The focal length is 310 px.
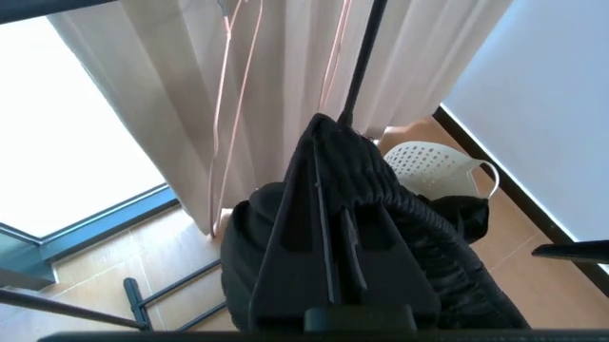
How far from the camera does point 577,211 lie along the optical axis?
1.333 metres

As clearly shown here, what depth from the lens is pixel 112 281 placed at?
1.236 meters

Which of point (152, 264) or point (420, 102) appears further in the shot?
point (420, 102)

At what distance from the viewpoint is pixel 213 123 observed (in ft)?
2.743

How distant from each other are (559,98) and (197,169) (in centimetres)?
138.1

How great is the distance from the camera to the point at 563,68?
114.4 centimetres

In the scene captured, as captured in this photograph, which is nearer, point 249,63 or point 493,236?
point 249,63

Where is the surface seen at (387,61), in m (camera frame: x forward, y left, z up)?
(1.018, -0.285, 0.360)

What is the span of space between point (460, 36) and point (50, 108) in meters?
1.381

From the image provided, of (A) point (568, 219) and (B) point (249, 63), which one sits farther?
(A) point (568, 219)

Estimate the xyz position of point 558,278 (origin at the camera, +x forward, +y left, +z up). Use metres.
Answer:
(1.377, -1.153, -0.487)

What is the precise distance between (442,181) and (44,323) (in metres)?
1.699

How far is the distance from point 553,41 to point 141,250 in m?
1.803

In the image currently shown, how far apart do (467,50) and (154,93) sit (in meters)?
1.278

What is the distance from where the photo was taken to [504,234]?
4.826 feet

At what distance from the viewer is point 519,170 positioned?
148.3cm

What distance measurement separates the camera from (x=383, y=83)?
3.708ft

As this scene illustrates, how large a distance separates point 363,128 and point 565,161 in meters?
0.846

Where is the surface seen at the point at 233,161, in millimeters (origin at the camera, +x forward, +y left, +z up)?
(1036, 223, 29)

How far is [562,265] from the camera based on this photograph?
140.5 cm

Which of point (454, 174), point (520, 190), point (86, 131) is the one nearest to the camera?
point (86, 131)

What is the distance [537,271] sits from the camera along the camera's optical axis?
138.9 cm

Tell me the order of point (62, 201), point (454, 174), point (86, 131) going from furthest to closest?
point (454, 174)
point (62, 201)
point (86, 131)
